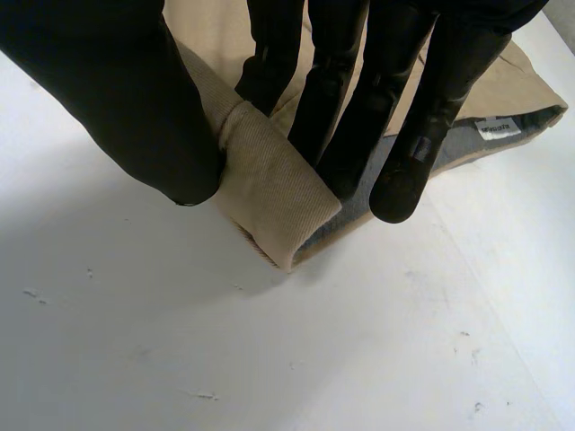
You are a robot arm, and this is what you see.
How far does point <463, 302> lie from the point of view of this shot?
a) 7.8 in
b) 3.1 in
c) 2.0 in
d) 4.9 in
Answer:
a)
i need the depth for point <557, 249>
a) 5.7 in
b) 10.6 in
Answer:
b)
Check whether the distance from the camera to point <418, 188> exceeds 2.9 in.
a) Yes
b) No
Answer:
a)
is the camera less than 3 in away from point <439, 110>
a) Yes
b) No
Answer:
b)
